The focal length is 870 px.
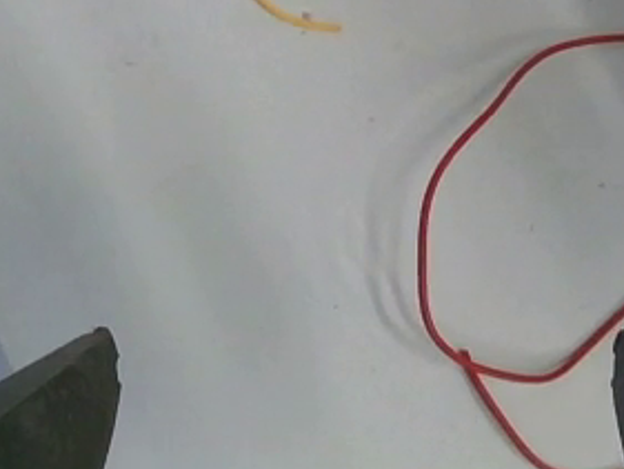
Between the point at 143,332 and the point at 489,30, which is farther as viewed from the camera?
the point at 489,30

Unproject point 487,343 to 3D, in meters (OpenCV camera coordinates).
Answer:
(0.071, 0.044, 0.347)

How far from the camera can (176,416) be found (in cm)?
31.2

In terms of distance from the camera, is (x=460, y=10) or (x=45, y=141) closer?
(x=45, y=141)

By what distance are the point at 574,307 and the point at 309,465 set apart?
129 mm

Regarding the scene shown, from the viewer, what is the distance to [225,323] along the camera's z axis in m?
0.319

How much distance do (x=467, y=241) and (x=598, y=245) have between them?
2.45 inches

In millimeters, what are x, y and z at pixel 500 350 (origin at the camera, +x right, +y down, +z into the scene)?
(77, 47, 349)

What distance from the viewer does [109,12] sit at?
12.39 inches

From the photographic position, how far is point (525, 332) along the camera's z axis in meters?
0.352

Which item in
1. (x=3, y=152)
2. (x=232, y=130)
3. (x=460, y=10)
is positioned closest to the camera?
(x=3, y=152)

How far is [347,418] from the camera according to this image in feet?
1.081

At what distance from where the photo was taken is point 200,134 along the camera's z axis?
0.321 metres

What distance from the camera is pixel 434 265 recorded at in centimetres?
34.3

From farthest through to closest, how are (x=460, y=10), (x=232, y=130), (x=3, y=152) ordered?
(x=460, y=10) > (x=232, y=130) > (x=3, y=152)

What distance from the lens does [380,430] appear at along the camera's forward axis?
1.092ft

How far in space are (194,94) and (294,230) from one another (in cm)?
6.2

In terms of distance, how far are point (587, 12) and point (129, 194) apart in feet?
0.686

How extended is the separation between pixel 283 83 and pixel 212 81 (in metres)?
0.027

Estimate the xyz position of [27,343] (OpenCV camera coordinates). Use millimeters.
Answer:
(-96, 37, 300)

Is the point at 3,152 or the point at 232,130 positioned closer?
the point at 3,152

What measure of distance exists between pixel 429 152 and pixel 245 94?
0.251 feet

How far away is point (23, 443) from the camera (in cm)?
11.1
